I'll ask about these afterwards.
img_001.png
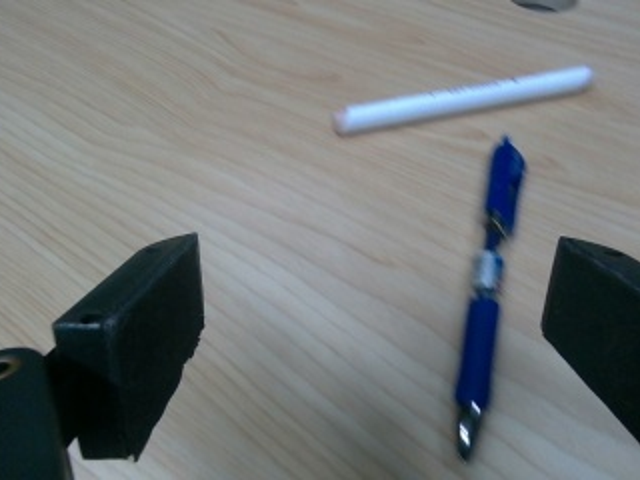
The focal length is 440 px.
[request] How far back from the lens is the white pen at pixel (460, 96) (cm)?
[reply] 22.2 cm
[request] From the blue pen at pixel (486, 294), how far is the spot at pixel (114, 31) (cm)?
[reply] 28.9 cm
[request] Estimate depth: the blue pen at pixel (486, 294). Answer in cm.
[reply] 15.6 cm
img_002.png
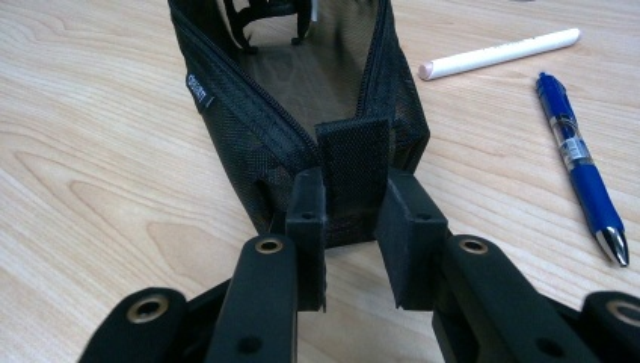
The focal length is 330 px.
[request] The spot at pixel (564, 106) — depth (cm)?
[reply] 20.1 cm
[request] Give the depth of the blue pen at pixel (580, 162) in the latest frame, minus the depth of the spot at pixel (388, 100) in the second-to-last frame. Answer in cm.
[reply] -5.1 cm
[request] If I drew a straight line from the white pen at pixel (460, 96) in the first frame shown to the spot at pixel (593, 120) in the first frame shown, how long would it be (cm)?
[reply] 7.2 cm
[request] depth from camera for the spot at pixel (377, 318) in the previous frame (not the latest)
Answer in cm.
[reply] 16.3 cm
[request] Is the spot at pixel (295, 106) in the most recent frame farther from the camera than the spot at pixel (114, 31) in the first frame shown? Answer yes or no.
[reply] no
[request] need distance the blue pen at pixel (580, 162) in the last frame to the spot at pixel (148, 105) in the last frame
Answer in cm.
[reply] 26.3 cm
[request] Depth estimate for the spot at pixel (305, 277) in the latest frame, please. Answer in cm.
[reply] 7.7 cm
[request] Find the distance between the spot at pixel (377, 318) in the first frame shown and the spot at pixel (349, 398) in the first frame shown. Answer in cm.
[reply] 3.1 cm
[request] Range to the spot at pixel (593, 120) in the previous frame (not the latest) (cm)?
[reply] 22.5 cm
